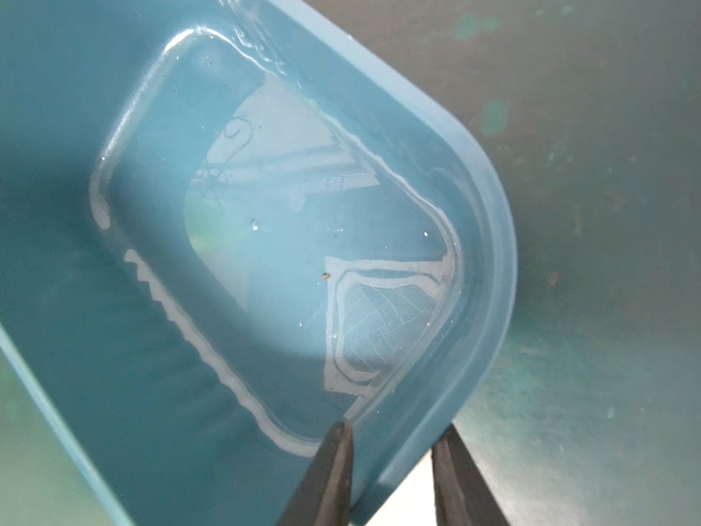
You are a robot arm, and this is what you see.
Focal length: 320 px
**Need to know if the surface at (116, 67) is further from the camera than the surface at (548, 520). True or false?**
true

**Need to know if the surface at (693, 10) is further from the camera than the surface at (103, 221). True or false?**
false

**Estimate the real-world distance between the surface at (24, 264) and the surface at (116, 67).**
They're about 11.3 centimetres apart.

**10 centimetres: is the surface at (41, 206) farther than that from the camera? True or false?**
true

